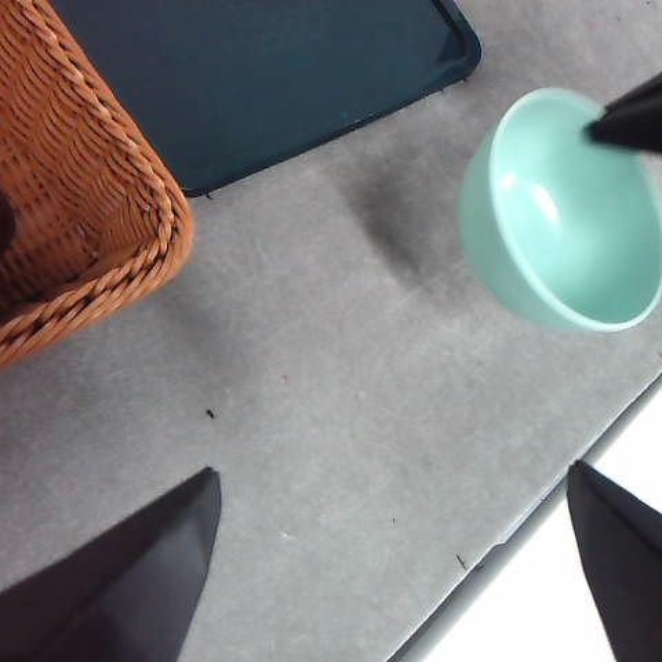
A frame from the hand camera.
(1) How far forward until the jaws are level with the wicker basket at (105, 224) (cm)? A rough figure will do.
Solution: 19 cm.
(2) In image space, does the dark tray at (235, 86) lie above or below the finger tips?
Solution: Above.
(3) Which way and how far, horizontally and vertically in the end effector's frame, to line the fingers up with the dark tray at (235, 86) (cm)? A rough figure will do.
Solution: Left: 10 cm, up: 8 cm.
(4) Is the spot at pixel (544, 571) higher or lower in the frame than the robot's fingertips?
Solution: Lower.
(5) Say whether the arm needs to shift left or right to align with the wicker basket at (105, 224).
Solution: Left.
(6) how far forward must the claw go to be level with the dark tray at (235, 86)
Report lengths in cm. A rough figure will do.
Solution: 30 cm.
